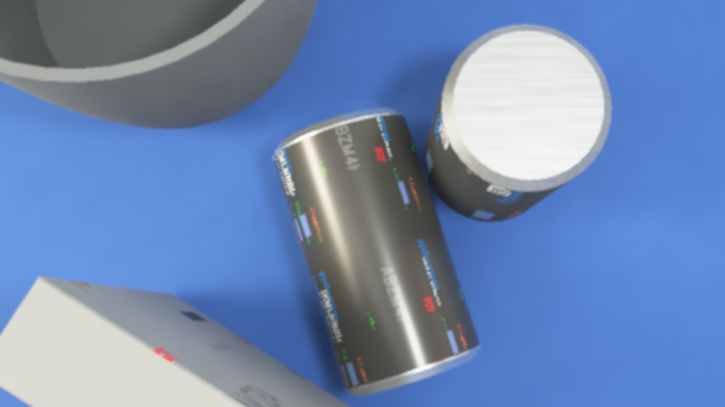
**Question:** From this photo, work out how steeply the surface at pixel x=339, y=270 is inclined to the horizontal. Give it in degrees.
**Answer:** 35°

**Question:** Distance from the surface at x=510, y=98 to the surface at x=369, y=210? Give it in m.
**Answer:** 0.086m

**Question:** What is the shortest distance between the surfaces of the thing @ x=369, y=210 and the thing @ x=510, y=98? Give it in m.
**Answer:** 0.004m

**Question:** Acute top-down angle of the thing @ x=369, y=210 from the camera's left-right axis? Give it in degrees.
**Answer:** 72°

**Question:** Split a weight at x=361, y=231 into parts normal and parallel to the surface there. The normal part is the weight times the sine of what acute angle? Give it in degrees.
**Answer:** 83°

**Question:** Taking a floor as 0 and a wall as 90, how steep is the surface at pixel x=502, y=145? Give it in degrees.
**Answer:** 0°

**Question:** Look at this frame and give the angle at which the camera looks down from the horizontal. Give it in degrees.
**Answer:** 83°

